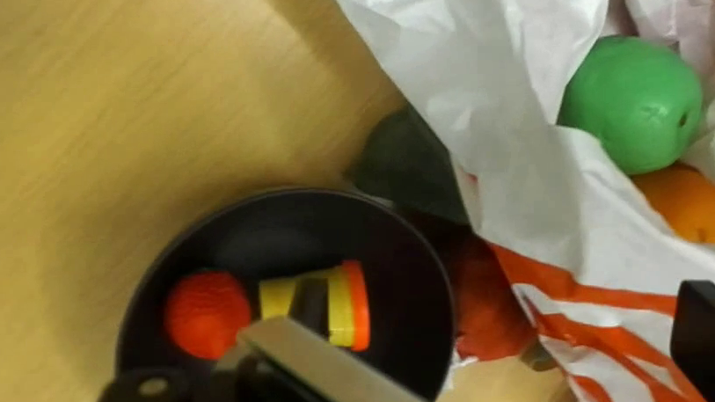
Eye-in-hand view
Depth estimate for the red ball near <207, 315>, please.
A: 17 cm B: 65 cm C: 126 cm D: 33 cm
D
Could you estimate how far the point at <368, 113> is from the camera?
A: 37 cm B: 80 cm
A
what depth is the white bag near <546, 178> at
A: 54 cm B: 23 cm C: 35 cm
B
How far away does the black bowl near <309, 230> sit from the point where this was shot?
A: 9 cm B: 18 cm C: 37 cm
C
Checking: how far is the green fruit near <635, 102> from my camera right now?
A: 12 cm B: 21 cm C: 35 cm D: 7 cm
C
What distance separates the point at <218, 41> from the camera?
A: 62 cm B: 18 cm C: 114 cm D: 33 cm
D
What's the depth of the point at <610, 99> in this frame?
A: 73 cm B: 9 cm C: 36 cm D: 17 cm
C
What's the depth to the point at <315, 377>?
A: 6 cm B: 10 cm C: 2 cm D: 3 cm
B
